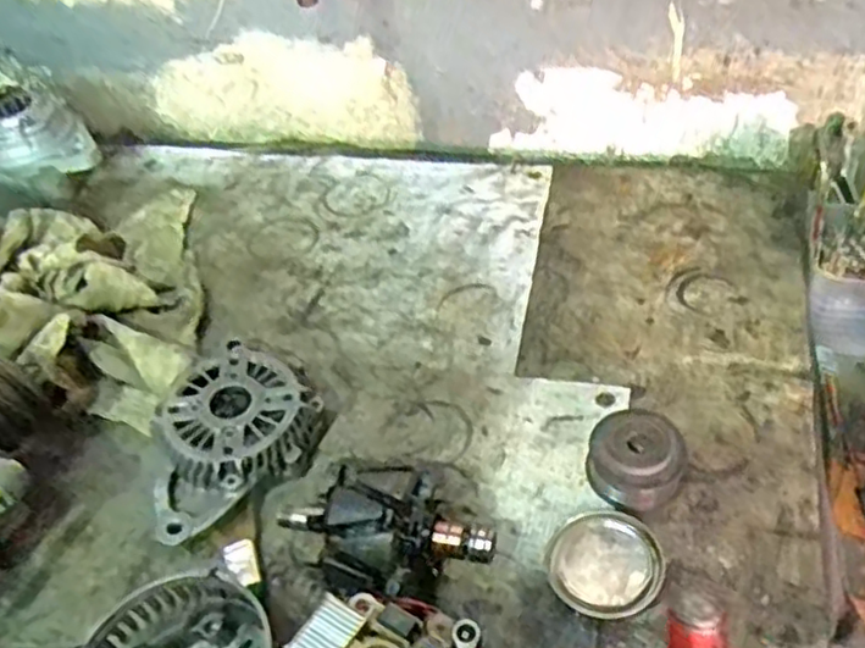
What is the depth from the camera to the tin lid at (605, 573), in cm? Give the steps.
Opposite edges: (545, 566), (666, 566)
Physical size across the view ≈ 8.1 cm
Apparent size = 666 − 545 = 121 px
Focal length ≈ 800 px
Distance = focal length × physical size ÷ apparent size = 800 × 8.1 ÷ 121 = 53.6 cm
